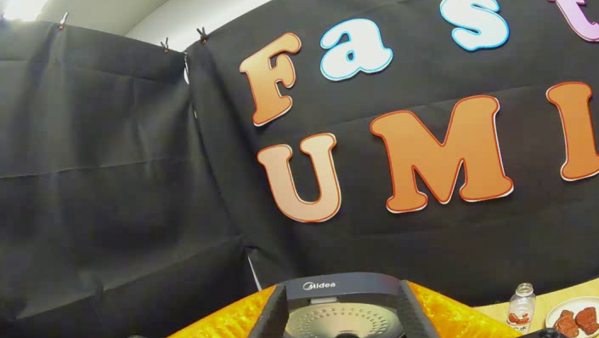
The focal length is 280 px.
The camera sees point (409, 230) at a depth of 71.8 cm.
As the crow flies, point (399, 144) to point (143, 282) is 88.7 cm.
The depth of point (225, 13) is 113.3 cm.
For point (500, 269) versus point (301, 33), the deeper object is point (301, 33).
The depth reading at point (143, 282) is 65.8 cm.
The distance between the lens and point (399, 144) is 70.2 cm.
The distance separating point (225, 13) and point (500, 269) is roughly 164.8 cm.
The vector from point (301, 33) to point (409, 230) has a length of 83.0 cm.
